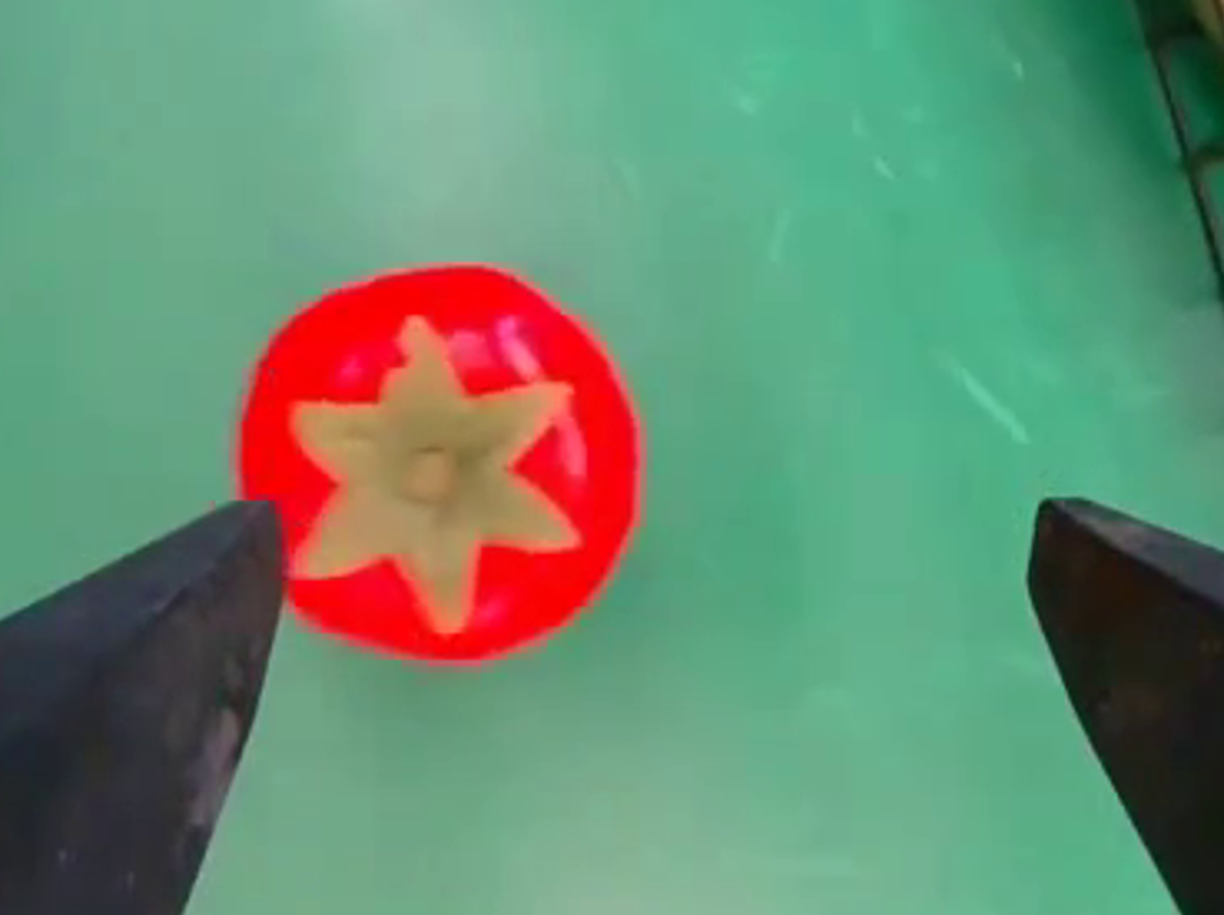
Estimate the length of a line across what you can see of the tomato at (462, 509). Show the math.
True span ≈ 6.6 cm
Opposite edges: (363, 283), (522, 644)
Span in the image = sqrt((522 - 363)^2 + (644 - 283)^2) = 394 px
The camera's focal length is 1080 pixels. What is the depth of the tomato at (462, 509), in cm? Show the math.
Distance from the camera = focal length * true span / span in the image = 1080 * 6.6 / 394 = 18.1 cm
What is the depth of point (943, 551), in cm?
23.0
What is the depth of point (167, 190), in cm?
23.5
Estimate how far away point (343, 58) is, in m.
0.239
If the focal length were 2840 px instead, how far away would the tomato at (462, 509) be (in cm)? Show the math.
Distance from the camera = focal length * true span / span in the image = 2840 * 6.6 / 394 = 47.6 cm
